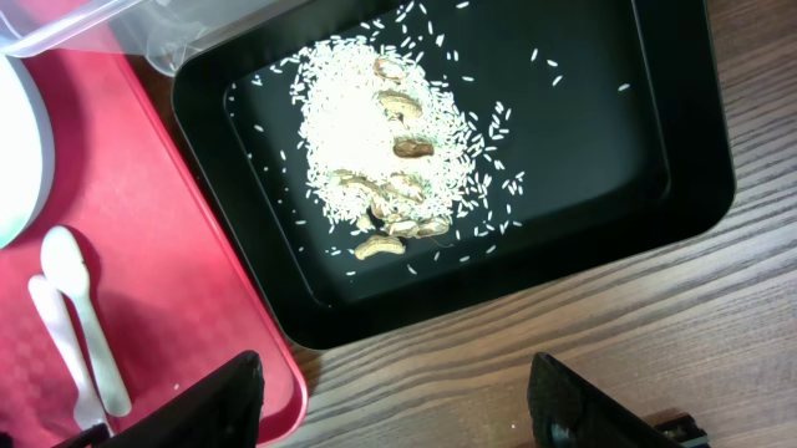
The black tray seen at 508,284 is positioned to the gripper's right.
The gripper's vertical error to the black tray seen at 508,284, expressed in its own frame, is 6.5 cm down.
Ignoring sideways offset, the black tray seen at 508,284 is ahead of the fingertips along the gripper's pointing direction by 13.7 cm.
